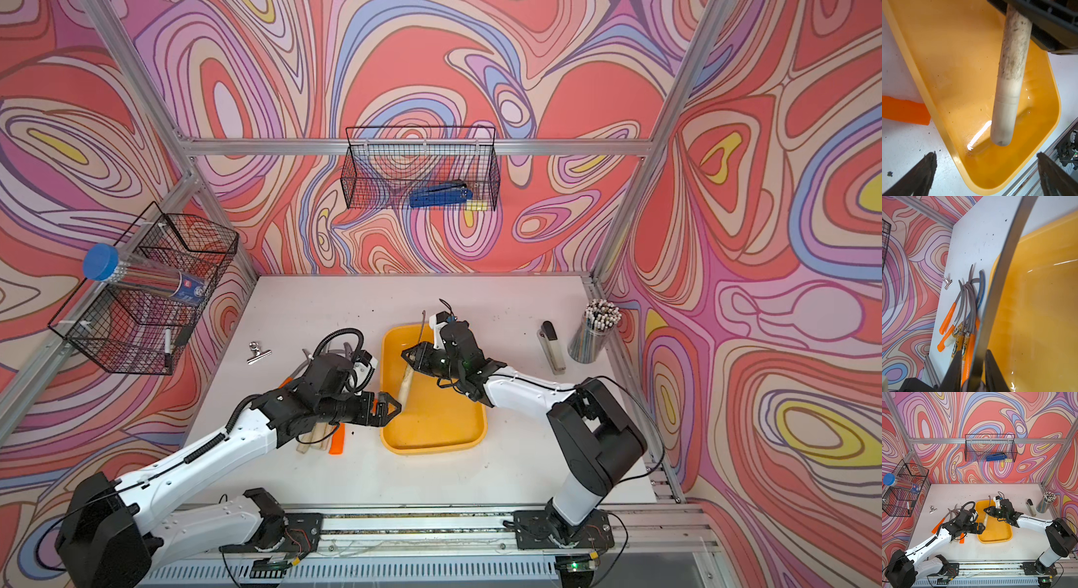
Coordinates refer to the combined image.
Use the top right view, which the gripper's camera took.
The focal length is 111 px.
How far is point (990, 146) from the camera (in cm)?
23.2
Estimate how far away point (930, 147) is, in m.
0.182
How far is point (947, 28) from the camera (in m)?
0.206
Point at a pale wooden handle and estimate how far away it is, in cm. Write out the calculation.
Pixel: (1011, 80)
Edge pixels: (998, 73), (1023, 77)
Size in pixels = sqrt((1023 - 998)^2 + (77 - 73)^2) = 25 px
True size ≈ 2.2 cm
Depth = focal length * true size / size in pixels = 111 * 2.2 / 25 = 9.8 cm
